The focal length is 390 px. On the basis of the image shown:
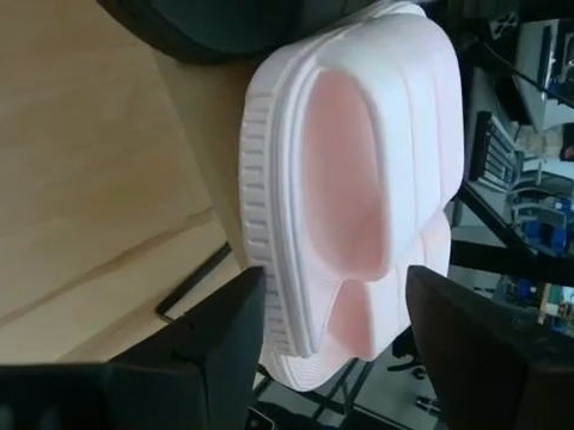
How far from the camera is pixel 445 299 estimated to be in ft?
0.269

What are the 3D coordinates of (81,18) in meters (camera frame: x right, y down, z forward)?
(-0.131, -0.126, 0.253)

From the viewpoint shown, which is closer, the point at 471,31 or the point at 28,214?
the point at 28,214

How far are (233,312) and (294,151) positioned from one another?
0.046 m

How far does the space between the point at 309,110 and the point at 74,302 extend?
0.808ft

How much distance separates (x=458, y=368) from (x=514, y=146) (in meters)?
1.264

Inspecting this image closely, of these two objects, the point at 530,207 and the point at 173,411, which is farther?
the point at 530,207

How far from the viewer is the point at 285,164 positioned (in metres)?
0.102

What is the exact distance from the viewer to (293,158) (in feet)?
0.336

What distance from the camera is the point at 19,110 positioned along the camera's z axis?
23.3 centimetres

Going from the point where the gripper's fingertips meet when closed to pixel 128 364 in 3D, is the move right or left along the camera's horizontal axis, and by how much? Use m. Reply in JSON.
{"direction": "left", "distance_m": 0.038}

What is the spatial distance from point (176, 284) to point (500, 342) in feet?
1.024

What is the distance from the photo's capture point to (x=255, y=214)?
0.108m

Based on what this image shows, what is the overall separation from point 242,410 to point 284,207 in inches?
1.94

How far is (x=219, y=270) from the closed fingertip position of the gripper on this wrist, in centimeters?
28.7

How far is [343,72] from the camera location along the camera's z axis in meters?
0.105

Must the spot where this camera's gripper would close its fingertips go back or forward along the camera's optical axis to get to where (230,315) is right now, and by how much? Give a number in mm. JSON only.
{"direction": "back", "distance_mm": 34}

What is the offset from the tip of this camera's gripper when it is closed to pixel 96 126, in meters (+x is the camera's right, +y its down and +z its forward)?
(-0.145, -0.081, 0.161)

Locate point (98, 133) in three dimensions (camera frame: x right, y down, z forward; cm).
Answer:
(-12.9, -5.6, 27.1)

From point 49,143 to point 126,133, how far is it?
0.053m

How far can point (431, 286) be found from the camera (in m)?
0.090

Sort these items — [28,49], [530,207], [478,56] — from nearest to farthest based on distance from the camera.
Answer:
[28,49], [478,56], [530,207]

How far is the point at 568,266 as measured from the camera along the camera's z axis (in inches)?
21.55

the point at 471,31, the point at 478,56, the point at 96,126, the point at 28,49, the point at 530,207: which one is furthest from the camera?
the point at 530,207

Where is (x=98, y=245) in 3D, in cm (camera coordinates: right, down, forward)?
(-13.5, 2.2, 28.3)

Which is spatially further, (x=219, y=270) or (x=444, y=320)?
(x=219, y=270)

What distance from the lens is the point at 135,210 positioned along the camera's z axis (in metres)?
0.303
